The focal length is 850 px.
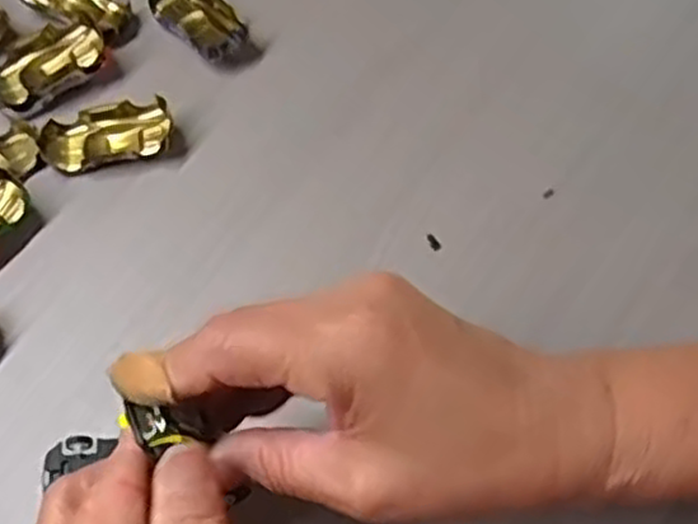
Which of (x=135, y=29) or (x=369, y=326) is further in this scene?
(x=135, y=29)

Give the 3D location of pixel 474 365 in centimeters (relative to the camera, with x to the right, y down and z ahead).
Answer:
(3.6, 3.0, 24.7)

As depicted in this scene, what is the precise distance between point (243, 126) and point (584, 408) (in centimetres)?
24.0

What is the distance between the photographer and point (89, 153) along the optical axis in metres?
0.417

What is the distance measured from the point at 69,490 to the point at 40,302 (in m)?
0.143

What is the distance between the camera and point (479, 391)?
0.243m

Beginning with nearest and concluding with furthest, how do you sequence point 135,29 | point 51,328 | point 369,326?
point 369,326
point 51,328
point 135,29

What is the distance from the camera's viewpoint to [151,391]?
0.825 feet

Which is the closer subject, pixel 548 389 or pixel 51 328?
pixel 548 389

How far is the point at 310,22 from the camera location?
1.521 feet

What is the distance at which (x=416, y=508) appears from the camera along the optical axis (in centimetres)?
24.2

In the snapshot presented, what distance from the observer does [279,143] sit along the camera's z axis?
16.65 inches

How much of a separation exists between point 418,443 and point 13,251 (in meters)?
0.239

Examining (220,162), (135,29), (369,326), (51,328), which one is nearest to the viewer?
(369,326)

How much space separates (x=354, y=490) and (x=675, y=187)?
0.306 m

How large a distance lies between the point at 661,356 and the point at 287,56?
0.835ft

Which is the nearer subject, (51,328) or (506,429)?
(506,429)

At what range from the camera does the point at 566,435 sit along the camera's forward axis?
0.247m

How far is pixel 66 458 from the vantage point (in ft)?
1.057

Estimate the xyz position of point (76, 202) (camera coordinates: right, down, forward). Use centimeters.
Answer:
(-12.9, -2.7, 40.2)

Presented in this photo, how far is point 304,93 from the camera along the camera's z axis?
437 mm

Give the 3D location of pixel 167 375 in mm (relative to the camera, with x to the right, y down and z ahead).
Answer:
(-54, 34, 249)

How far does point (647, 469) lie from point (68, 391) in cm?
23.7
